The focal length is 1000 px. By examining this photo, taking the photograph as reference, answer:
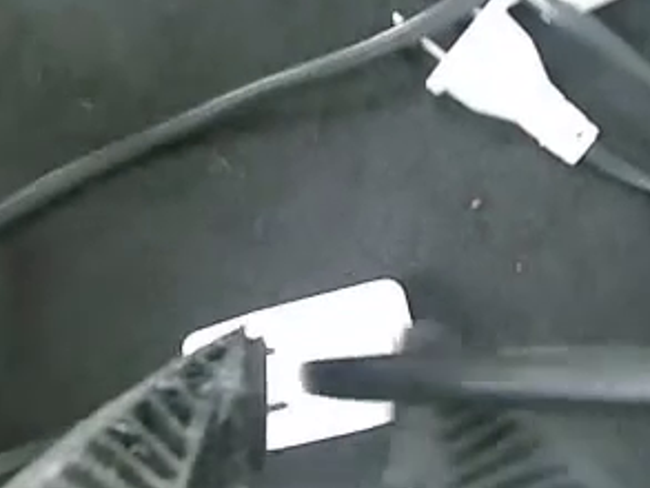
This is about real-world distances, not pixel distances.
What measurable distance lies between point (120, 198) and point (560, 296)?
4.12 inches

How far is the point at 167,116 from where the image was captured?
23.8cm

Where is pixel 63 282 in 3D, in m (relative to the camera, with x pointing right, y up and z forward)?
(-0.062, -0.009, 0.239)

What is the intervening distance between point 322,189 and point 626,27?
7.9cm

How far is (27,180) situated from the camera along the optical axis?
0.24m

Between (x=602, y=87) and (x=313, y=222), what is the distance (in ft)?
0.24

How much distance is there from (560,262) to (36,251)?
122 millimetres

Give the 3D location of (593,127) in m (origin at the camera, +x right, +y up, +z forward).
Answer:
(0.060, 0.026, 0.224)

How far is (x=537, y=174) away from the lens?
23.0cm

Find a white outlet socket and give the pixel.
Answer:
(313, 340)

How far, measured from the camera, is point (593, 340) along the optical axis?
0.23 metres

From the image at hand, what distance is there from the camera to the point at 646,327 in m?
0.23

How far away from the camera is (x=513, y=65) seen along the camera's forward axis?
0.22 meters

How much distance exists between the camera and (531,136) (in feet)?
0.76

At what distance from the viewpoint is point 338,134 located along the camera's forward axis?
23.4 centimetres
